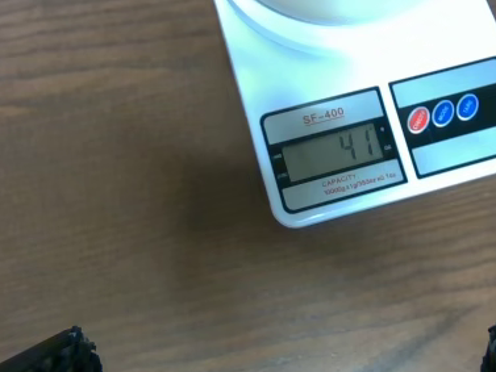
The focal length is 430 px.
the grey display at (346, 149) sideways correction (centimeters; count left as positive): -2.9
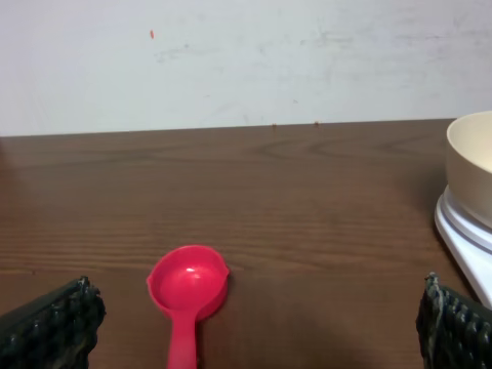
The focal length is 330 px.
the scoop at (186, 281) sideways correction (centimeters; use signs: + is left): 6.9
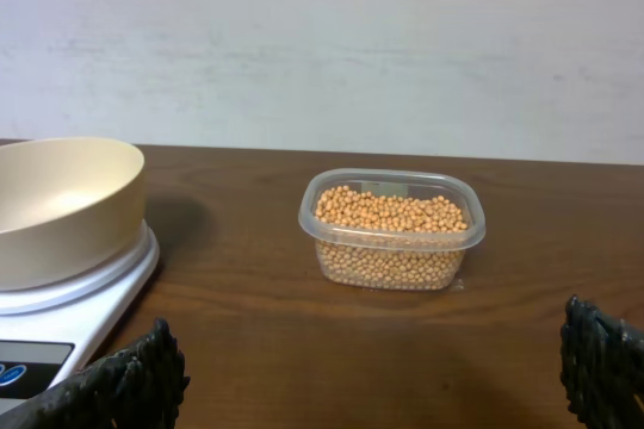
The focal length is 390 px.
the bowl at (61, 184) sideways correction (centimeters; count left as positive): 28.6
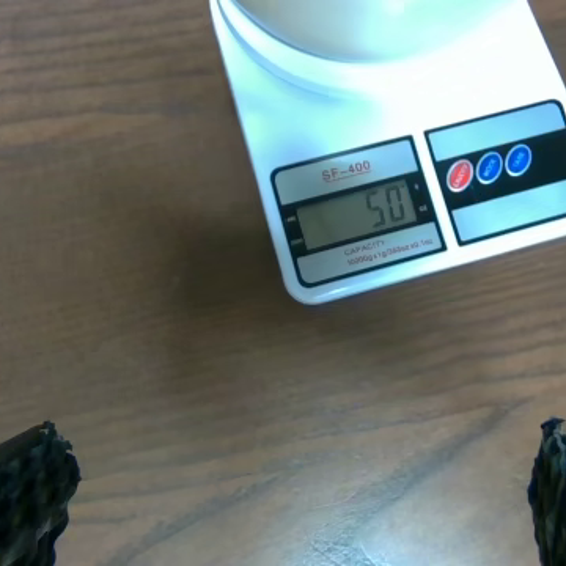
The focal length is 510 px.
the grey display at (374, 209) sideways correction (centimeters; use signs: + is left): -3.1
